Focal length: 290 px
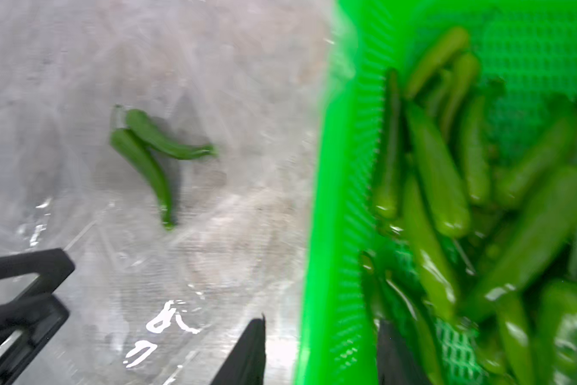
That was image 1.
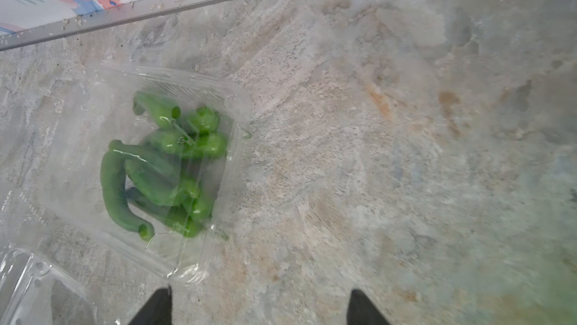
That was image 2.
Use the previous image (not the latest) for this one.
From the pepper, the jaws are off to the left as seen in the photo.
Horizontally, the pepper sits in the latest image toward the left.
